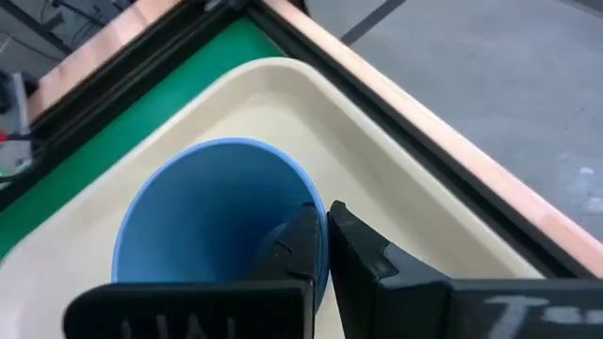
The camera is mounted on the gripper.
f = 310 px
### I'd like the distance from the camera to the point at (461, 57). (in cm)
Depth: 88.7 cm.

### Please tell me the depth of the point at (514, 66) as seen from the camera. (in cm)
Maybe 83.0 cm.

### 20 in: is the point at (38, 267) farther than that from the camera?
nope

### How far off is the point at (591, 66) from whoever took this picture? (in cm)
Looks like 76.8 cm.

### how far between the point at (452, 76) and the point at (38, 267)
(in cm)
approx 96.9 cm

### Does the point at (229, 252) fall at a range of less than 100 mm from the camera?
nope

